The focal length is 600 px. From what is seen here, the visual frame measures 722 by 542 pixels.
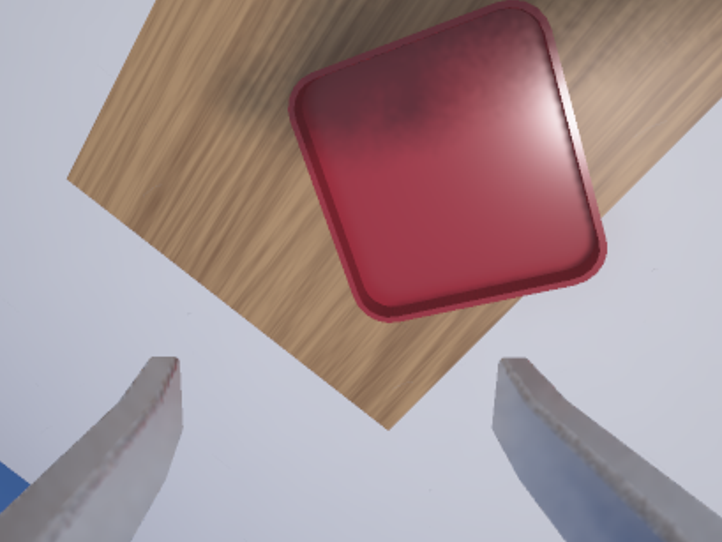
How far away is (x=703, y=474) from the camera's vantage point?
0.49 m

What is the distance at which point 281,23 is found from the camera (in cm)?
42.0

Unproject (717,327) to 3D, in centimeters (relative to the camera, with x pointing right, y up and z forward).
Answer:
(24.4, -3.7, 44.3)

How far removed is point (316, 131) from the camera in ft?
1.45

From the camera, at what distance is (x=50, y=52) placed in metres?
0.46

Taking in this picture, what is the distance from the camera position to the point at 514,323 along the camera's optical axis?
0.47 meters

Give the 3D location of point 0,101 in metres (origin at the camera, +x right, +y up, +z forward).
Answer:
(-0.313, 0.147, 0.489)

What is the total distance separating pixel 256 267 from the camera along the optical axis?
49.7cm

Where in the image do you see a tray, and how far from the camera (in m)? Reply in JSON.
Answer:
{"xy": [452, 166], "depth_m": 0.432}

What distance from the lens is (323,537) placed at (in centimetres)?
59.0

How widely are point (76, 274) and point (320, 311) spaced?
0.23m

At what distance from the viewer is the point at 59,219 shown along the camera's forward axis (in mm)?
521
